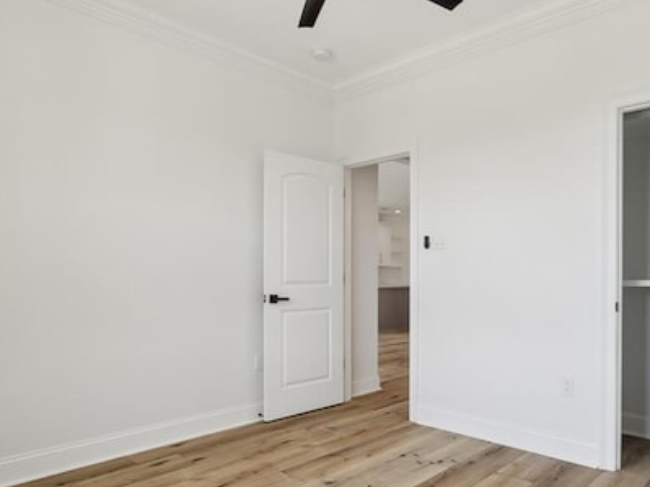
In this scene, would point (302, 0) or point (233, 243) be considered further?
point (233, 243)

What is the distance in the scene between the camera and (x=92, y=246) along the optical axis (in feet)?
10.1

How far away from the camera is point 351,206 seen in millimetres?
4385

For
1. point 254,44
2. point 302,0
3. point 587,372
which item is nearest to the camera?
point 587,372

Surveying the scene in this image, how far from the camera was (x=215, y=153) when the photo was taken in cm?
363

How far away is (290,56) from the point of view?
3803 millimetres

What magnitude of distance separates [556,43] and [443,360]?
2207 mm

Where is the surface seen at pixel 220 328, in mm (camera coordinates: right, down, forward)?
(-733, 628, 3562)

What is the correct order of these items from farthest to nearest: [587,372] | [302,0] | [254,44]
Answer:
[254,44]
[302,0]
[587,372]

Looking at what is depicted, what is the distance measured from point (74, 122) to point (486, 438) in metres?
3.20

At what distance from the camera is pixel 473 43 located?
10.6ft

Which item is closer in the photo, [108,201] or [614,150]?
[614,150]

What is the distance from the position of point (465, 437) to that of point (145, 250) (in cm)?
245

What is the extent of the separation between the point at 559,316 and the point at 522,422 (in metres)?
0.74

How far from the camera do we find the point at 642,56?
248 cm

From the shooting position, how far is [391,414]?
12.0ft

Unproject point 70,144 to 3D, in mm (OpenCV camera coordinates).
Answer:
(-1427, -551, 3046)

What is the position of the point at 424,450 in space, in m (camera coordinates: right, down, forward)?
(0.63, 1.32, 2.86)

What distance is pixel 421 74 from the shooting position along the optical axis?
363 centimetres

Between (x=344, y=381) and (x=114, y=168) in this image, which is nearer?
(x=114, y=168)

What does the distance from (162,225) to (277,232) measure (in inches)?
32.5

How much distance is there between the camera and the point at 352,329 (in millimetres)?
4360

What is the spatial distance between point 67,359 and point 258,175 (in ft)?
5.85
